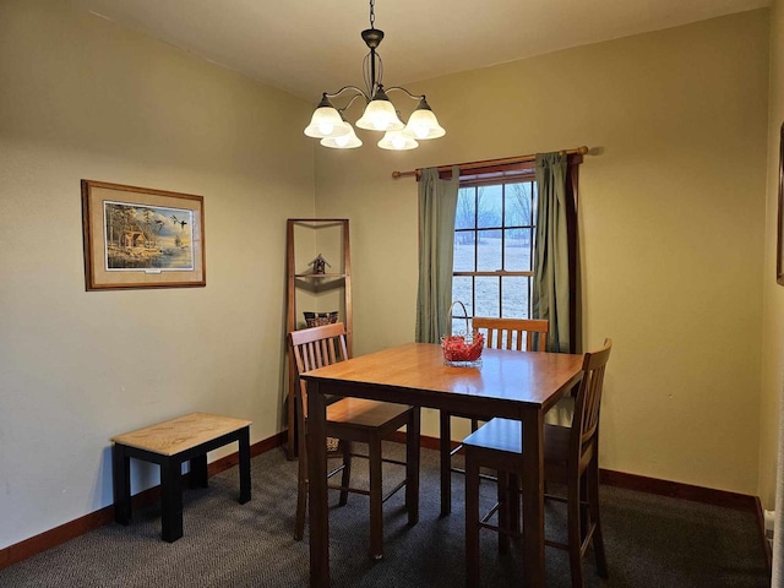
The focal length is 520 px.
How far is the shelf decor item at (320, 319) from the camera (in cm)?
375.5
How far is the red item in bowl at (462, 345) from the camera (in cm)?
232.6
